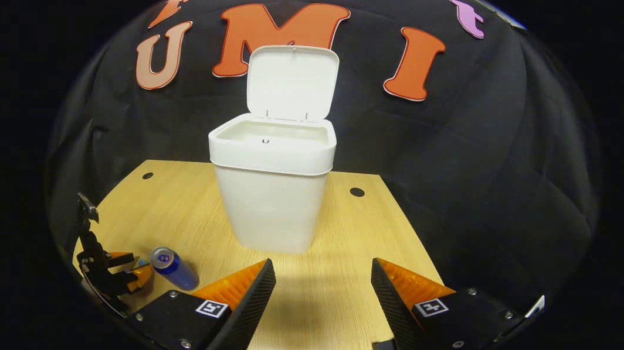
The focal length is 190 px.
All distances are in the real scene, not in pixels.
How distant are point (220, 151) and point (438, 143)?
0.687 m

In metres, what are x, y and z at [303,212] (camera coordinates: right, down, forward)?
(-0.014, 0.069, 0.298)

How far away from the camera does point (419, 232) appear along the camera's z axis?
71.6cm

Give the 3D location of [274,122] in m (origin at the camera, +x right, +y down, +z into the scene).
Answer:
(-0.078, -0.124, 0.373)

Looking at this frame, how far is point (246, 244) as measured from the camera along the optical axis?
0.354m

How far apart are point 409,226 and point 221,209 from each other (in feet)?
1.768

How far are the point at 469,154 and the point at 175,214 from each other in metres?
0.934

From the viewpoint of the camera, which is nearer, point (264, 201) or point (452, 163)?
point (264, 201)

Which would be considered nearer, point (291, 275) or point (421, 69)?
point (291, 275)

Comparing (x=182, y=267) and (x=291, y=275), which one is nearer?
(x=182, y=267)

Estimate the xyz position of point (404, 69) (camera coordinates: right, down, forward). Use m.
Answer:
(0.255, -0.344, 0.401)

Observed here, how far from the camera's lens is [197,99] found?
1.492 ft

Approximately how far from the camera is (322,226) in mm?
460

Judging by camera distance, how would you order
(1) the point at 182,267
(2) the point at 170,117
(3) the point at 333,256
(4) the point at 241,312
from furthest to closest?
(2) the point at 170,117 → (3) the point at 333,256 → (1) the point at 182,267 → (4) the point at 241,312

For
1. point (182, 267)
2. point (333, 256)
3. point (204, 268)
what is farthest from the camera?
point (333, 256)

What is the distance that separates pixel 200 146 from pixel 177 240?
391 millimetres

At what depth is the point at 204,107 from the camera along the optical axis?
1.566 ft

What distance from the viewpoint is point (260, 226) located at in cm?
31.5

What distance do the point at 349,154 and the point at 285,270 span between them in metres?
0.470

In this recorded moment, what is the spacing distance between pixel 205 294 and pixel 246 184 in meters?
0.195

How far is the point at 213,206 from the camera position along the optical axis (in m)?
0.458

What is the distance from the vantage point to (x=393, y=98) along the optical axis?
476mm

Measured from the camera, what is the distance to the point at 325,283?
30.4cm
